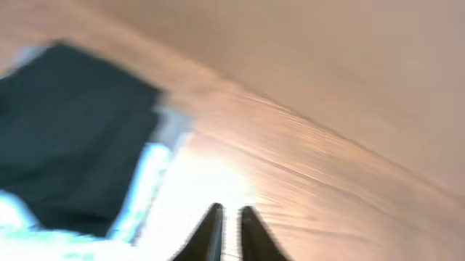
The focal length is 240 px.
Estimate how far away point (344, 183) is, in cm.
63.6
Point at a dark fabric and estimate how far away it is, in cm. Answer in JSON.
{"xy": [78, 119], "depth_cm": 27.2}
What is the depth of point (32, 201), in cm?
27.4
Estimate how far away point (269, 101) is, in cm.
61.5
